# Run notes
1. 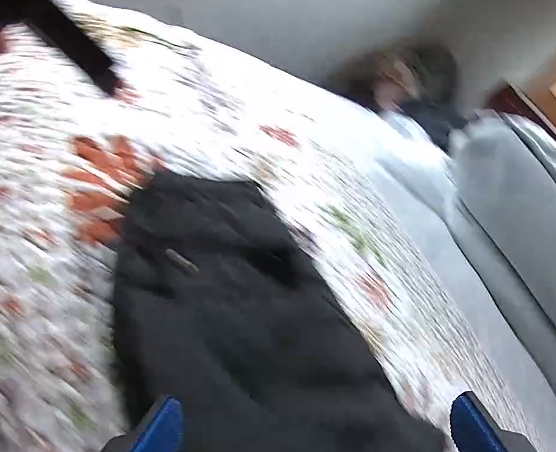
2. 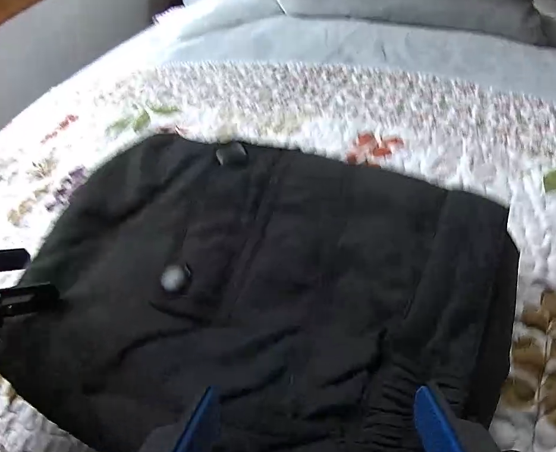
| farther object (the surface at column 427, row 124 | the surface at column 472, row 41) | surface at column 472, row 41 |
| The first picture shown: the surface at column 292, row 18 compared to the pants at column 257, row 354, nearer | pants at column 257, row 354 |
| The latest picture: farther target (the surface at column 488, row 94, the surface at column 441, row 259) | surface at column 488, row 94 |
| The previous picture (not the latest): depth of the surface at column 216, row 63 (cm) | 70 |
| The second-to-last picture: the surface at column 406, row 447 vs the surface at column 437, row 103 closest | surface at column 406, row 447 |
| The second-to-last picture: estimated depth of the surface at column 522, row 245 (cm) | 78 |
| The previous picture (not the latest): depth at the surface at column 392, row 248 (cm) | 65 |
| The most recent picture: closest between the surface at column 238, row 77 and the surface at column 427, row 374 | surface at column 427, row 374 |
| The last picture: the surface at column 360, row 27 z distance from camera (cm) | 69 |
